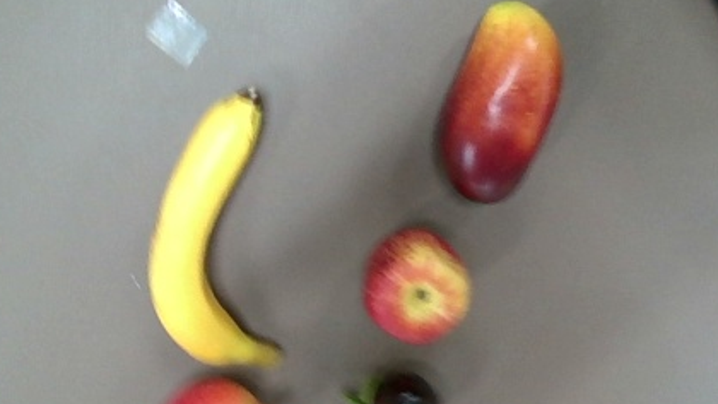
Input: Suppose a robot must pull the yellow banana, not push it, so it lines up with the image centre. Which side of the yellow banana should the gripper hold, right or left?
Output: Right.
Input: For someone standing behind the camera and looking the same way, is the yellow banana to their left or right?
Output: Left.
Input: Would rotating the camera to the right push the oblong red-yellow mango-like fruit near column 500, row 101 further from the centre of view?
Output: No.
